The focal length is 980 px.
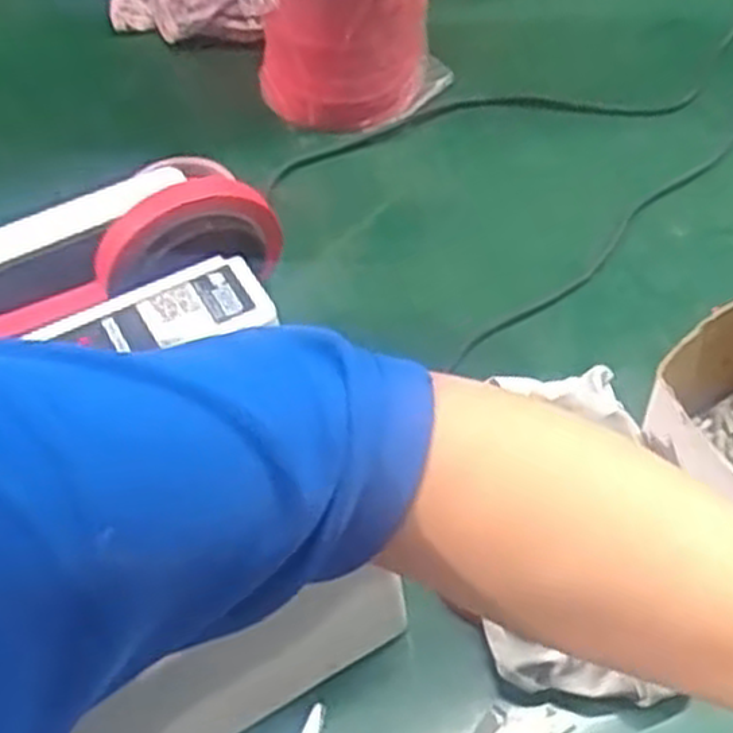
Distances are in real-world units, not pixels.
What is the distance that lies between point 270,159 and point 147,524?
599 millimetres

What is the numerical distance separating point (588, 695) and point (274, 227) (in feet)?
1.03

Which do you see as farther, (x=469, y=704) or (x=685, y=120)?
(x=685, y=120)

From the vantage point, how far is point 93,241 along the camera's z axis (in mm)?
572

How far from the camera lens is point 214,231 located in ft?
1.86

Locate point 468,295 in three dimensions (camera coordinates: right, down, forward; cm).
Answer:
(7.5, -5.1, 70.5)

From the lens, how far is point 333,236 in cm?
73.5

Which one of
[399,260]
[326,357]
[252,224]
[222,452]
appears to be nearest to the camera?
[222,452]

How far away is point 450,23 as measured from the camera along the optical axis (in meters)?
0.89

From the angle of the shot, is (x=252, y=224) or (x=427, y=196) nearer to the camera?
(x=252, y=224)

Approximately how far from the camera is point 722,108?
2.649 ft

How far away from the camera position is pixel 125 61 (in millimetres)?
906

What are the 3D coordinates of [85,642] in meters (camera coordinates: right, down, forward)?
(-0.066, 0.067, 0.256)

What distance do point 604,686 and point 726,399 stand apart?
0.21 m

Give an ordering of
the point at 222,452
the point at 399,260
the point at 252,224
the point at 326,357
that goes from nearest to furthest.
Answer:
1. the point at 222,452
2. the point at 326,357
3. the point at 252,224
4. the point at 399,260

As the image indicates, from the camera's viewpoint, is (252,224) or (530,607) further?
(252,224)

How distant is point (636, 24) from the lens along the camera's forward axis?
2.873 feet

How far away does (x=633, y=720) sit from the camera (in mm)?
531

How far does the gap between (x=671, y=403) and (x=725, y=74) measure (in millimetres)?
455

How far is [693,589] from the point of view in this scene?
25.6cm

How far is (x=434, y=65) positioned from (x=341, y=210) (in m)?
0.17

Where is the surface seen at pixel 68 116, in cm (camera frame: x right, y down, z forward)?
(-25.8, -22.3, 95.1)

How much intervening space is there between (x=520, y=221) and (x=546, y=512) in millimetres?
494
